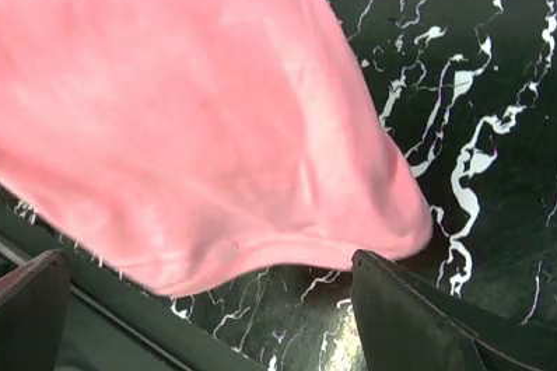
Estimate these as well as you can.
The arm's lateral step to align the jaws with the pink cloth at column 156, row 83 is 22 millimetres left.
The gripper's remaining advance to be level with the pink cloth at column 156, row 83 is 105 millimetres.
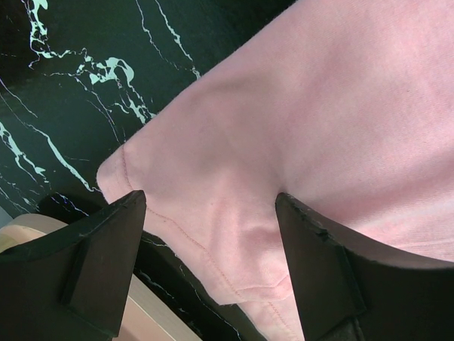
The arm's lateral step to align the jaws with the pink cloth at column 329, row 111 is 46 millimetres right.
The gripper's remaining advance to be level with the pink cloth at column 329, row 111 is 6 millimetres.
